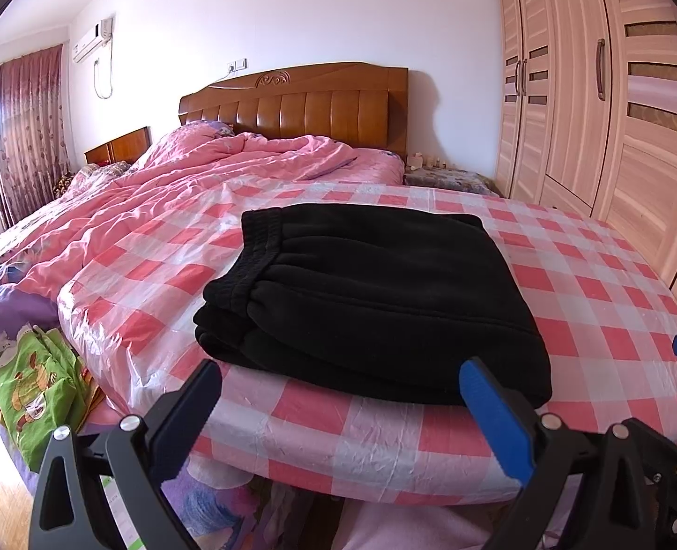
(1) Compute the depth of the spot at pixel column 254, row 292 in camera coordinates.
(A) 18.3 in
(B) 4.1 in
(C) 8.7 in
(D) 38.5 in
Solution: C
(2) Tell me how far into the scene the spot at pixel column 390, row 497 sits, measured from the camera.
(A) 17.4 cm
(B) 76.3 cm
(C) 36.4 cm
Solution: A
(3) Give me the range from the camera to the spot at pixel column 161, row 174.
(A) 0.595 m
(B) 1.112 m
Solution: B
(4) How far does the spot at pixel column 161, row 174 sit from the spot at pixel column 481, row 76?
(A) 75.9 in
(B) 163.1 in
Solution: A
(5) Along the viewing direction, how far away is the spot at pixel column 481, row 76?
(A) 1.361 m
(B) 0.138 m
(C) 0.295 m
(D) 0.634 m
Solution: A
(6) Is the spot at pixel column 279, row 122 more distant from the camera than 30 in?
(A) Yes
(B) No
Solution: A
